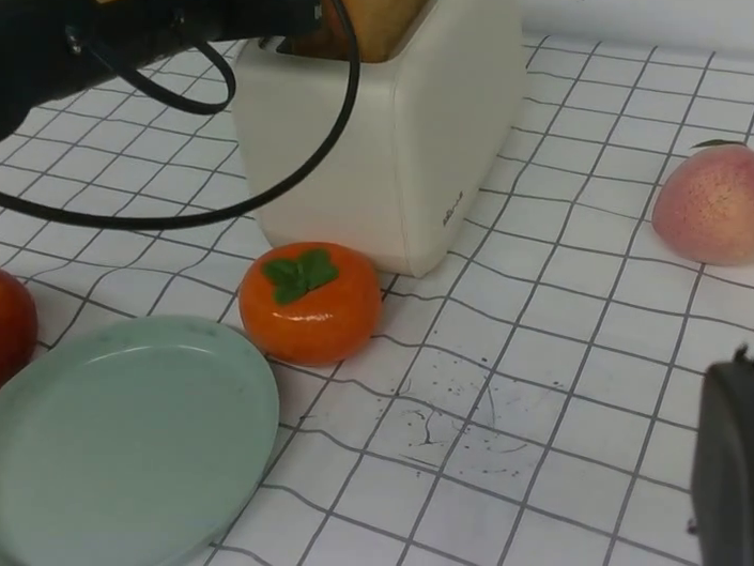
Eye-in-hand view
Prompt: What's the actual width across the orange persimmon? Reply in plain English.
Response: Looks like 3.4 inches.

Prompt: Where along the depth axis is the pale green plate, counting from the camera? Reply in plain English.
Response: Depth: 22.6 inches.

